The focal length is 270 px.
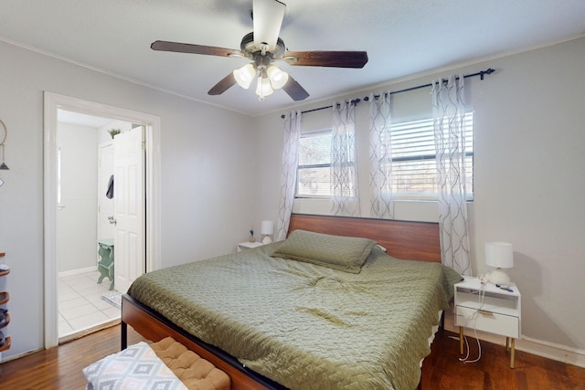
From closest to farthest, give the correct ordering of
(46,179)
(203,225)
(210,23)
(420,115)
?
(210,23) < (46,179) < (420,115) < (203,225)

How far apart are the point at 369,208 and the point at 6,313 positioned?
10.7 feet

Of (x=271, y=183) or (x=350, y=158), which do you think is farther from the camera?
(x=271, y=183)

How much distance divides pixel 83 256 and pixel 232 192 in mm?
2936

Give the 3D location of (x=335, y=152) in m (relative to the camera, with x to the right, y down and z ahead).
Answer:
(0.51, -0.52, 3.28)

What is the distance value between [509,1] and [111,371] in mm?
3056

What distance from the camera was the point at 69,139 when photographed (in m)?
4.52

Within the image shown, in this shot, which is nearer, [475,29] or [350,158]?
[475,29]

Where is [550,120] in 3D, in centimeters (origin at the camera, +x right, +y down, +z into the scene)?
(209, -61, 220)

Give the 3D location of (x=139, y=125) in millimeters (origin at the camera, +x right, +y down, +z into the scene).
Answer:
(-1855, -842, 3305)

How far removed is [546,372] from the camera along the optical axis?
2041 mm

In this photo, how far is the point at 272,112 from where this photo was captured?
402cm

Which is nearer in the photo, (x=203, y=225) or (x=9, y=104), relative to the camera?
(x=9, y=104)

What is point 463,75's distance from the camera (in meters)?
2.52

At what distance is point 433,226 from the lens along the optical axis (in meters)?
2.65

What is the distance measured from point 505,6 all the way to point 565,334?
2.48m

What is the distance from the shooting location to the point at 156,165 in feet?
10.0

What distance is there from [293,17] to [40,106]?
2210 mm

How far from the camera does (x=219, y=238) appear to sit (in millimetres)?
3762

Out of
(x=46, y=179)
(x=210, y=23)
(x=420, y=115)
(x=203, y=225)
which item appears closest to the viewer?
(x=210, y=23)

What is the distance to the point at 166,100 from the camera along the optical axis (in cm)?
315

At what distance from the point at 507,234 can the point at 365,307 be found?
1.63 meters

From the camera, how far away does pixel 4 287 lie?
2.11m
